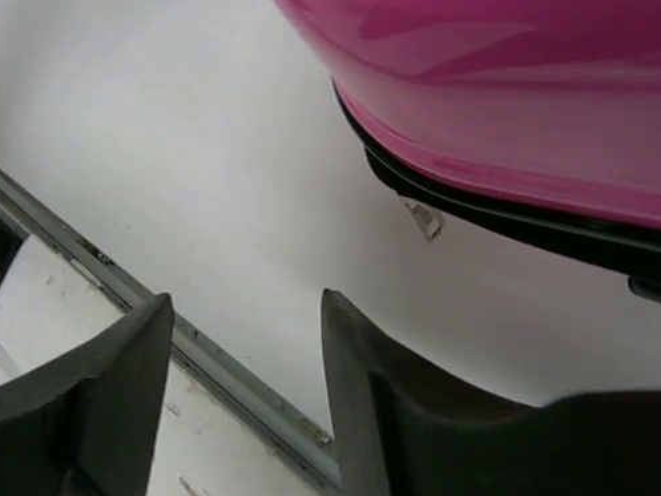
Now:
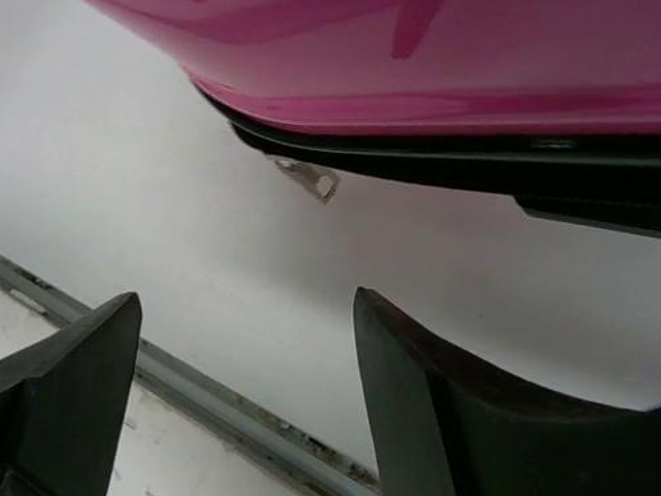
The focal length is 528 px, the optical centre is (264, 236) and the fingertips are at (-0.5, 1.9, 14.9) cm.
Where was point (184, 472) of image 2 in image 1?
[221, 466]
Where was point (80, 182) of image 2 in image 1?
[159, 170]
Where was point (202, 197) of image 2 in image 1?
[283, 207]
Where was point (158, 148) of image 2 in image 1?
[245, 152]
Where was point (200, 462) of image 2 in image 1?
[238, 459]
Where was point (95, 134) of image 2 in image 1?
[183, 126]
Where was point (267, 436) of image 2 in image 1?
[304, 446]
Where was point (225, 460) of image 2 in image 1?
[264, 463]
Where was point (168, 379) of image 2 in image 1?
[215, 375]
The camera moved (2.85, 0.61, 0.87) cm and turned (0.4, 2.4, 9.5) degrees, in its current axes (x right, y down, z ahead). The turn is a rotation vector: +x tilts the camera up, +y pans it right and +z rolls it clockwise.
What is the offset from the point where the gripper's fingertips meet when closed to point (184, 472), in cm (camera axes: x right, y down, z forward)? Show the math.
In image 1: (221, 466)
Lens distortion: small
Without the rotation = (221, 466) rotated by (-0.4, -2.4, -9.5) degrees = (238, 477)
Disparity in x = 238 - 184 = 54 px
Pixels from centre = 238 - 264 = -26 px
Depth = (focal length * move right - pixels from centre * move ahead) / disparity = (528 * 2.85 - (-26) * 0.87) / 54 = (1504.8 - (-22.62)) / 54 = 1527.42 / 54 = 28.3 cm
Right of the camera = (x - centre x) * depth / focal length = (184 - 264) * 28.3 / 528 = -4.3 cm
Down from the camera = (y - centre y) * depth / focal length = (472 - 236) * 28.3 / 528 = 12.6 cm
From the fingertips = (right, down, depth) - fingertips = (-4.3, 12.6, 28.3) - (-0.5, 1.9, 14.9) = (-3.8, 10.7, 13.4) cm
Would the fingertips close on that exact spot? no
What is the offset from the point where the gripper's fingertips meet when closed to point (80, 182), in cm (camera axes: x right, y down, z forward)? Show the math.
In image 1: (159, 170)
Lens distortion: small
Without the rotation = (159, 170) rotated by (-0.4, -2.4, -9.5) degrees = (127, 193)
Disparity in x = 127 - 80 = 47 px
Pixels from centre = 127 - 264 = -137 px
Depth = (focal length * move right - pixels from centre * move ahead) / disparity = (528 * 2.85 - (-137) * 0.87) / 47 = (1504.8 - (-119.19)) / 47 = 1623.99 / 47 = 34.6 cm
Right of the camera = (x - centre x) * depth / focal length = (80 - 264) * 34.6 / 528 = -12.1 cm
Down from the camera = (y - centre y) * depth / focal length = (182 - 236) * 34.6 / 528 = -3.5 cm
From the fingertips = (right, down, depth) - fingertips = (-12.1, -3.5, 34.6) - (-0.5, 1.9, 14.9) = (-11.6, -5.4, 19.7) cm
Would the fingertips close on that exact spot? no
